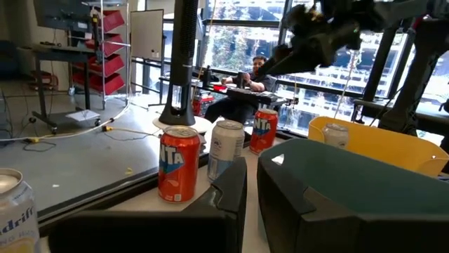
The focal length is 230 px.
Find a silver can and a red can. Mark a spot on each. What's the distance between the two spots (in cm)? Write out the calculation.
Silver can: pixel (228, 133), depth ≈ 43.1 cm
Red can: pixel (179, 139), depth ≈ 35.8 cm
Difference in the image plane ≈ 7.7 cm
Depth difference = 43.1 - 35.8 = 7.3 cm
Distance = sqrt(difference in the image plane^2 + depth difference^2) = sqrt(7.7^2 + 7.3^2) = 10.6 cm
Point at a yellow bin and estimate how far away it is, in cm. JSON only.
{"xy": [403, 150], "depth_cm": 57.1}
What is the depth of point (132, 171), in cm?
224.8
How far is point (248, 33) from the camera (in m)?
3.57
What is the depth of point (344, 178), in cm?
26.3
